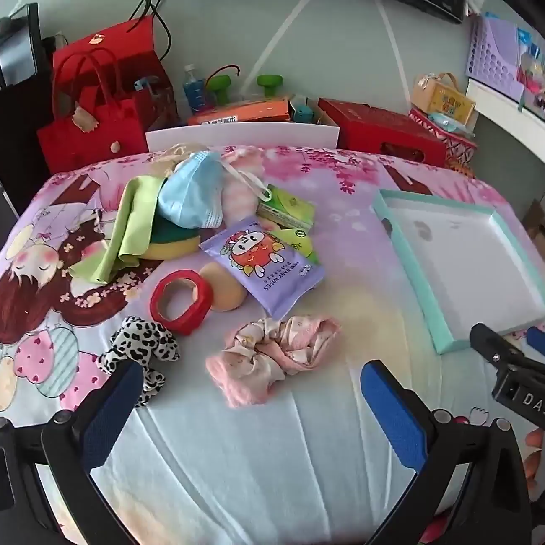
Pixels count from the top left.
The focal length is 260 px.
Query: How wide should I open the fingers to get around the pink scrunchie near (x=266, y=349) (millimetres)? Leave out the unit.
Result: 47
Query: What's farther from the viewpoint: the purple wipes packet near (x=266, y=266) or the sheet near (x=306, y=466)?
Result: purple wipes packet
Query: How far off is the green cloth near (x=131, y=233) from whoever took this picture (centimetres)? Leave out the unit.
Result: 22.8
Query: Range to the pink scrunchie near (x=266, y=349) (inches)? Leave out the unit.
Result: 7.2
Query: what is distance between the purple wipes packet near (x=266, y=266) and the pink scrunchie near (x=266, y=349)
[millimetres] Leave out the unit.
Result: 70
